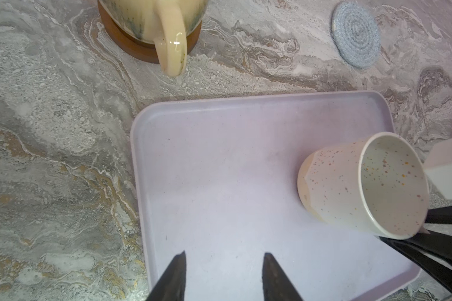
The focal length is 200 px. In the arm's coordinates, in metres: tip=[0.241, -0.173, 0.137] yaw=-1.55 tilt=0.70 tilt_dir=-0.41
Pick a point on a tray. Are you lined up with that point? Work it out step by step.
Tray: at (219, 153)
Going straight down, the gripper lands at: (186, 219)
Error right in the picture: about 0.036 m
Error up in the picture: about 0.068 m
Picture right, in the arm's axes = (cos(yaw), sin(yaw)) = (cos(-1.55), sin(-1.55)) = (0.021, -1.000)
Picture up, in the arm's axes = (-sin(yaw), cos(yaw)) = (1.000, 0.021)
Move = error right * picture right + error up * picture up = 0.036 * (0.021, -1.000) + 0.068 * (1.000, 0.021) = (0.069, -0.035) m
New position = tip + move = (0.241, -0.173) + (0.069, -0.035) = (0.310, -0.208) m
Distance to move = sqrt(0.069^2 + (-0.035)^2) = 0.077 m
Lined up (within 0.02 m)? 0.077 >= 0.02, so no
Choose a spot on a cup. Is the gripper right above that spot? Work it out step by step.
Cup: at (372, 174)
Going straight down, the gripper lands at: (186, 219)
Error right in the picture: about 0.208 m
Error up in the picture: about 0.045 m
Picture right, in the arm's axes = (cos(yaw), sin(yaw)) = (cos(-1.55), sin(-1.55)) = (0.021, -1.000)
Picture up, in the arm's axes = (-sin(yaw), cos(yaw)) = (1.000, 0.021)
Move = error right * picture right + error up * picture up = 0.208 * (0.021, -1.000) + 0.045 * (1.000, 0.021) = (0.049, -0.207) m
New position = tip + move = (0.241, -0.173) + (0.049, -0.207) = (0.290, -0.380) m
Distance to move = sqrt(0.049^2 + (-0.207)^2) = 0.213 m
Lined up (within 0.02 m)? 0.213 >= 0.02, so no
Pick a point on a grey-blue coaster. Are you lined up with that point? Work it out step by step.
Grey-blue coaster: at (355, 26)
Going straight down, the gripper lands at: (186, 219)
Error right in the picture: about 0.271 m
Error up in the picture: about 0.277 m
Picture right, in the arm's axes = (cos(yaw), sin(yaw)) = (cos(-1.55), sin(-1.55)) = (0.021, -1.000)
Picture up, in the arm's axes = (-sin(yaw), cos(yaw)) = (1.000, 0.021)
Move = error right * picture right + error up * picture up = 0.271 * (0.021, -1.000) + 0.277 * (1.000, 0.021) = (0.283, -0.265) m
New position = tip + move = (0.241, -0.173) + (0.283, -0.265) = (0.524, -0.438) m
Distance to move = sqrt(0.283^2 + (-0.265)^2) = 0.388 m
Lined up (within 0.02 m)? 0.388 >= 0.02, so no
